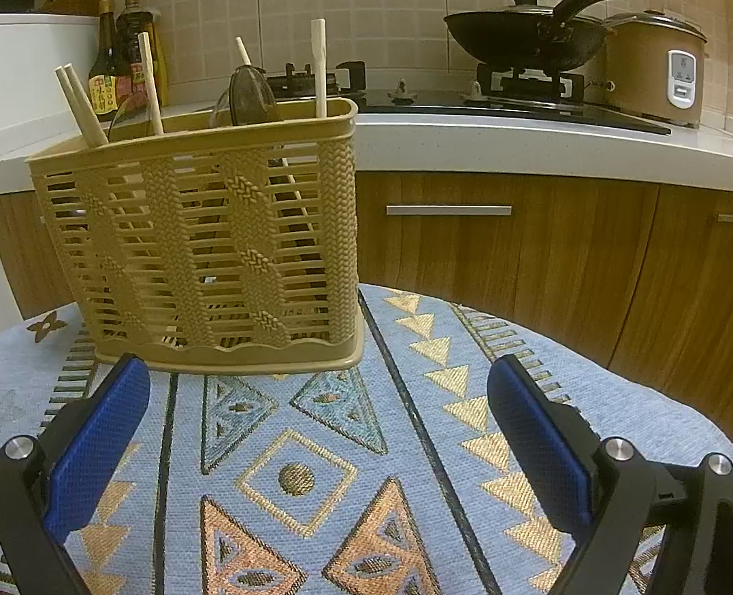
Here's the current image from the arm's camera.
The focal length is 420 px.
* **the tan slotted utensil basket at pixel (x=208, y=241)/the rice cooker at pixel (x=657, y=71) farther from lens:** rice cooker
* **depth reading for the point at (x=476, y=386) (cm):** 23.6
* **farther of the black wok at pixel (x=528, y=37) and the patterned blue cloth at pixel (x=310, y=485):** black wok
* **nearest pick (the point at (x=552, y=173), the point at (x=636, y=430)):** point at (x=636, y=430)
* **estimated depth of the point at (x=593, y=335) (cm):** 56.5
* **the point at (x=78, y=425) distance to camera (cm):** 7.0
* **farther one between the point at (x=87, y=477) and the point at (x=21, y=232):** point at (x=21, y=232)
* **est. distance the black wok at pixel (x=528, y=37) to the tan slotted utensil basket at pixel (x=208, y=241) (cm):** 61.0
